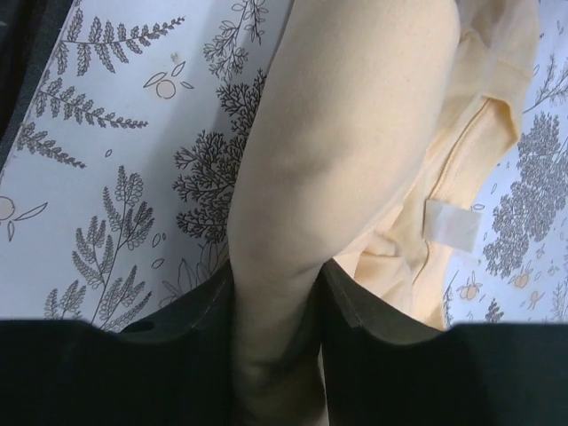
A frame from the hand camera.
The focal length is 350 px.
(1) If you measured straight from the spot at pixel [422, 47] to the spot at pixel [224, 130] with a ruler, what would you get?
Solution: Approx. 8 cm
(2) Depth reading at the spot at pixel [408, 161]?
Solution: Approx. 13 cm
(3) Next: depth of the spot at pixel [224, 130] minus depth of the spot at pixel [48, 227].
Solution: Approx. 2 cm
